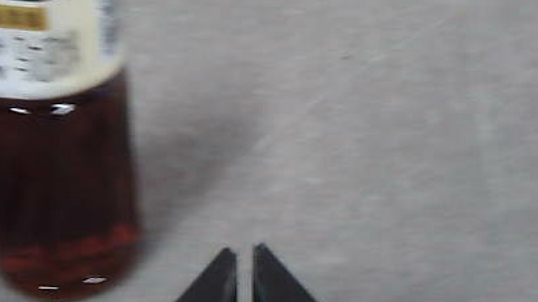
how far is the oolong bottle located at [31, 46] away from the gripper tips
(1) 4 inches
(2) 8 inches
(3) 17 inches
(1) 4 inches
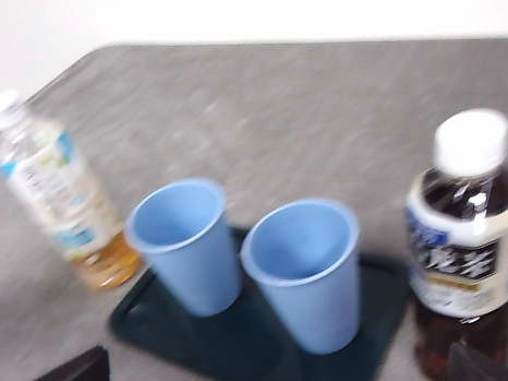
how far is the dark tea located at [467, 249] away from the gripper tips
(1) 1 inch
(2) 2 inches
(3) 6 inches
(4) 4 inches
(3) 6 inches
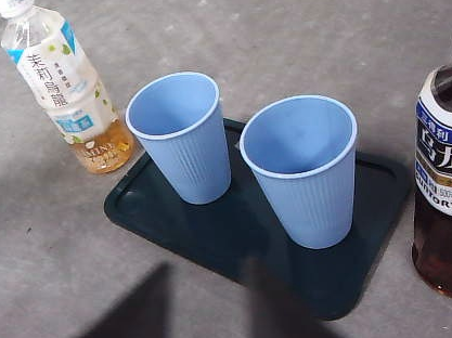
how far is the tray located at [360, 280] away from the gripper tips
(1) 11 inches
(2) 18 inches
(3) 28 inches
(1) 11 inches
